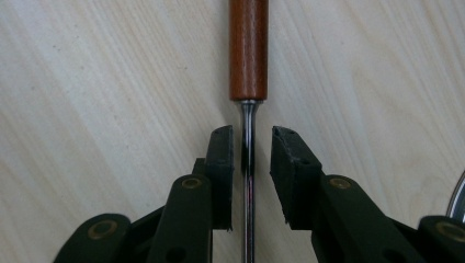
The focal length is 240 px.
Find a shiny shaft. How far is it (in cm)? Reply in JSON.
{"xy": [249, 105], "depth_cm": 8.9}
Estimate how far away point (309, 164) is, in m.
0.072
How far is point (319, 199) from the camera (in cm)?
7.0
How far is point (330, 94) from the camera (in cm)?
12.5
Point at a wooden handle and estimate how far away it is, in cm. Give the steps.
Location: (246, 70)
Endpoints: (229, 50), (267, 50)
Size in pixels = 267 - 229 = 38 px
Physical size ≈ 1.4 cm
Distance = focal length · physical size / size in pixels = 240 · 1.4 / 38 = 8.8 cm
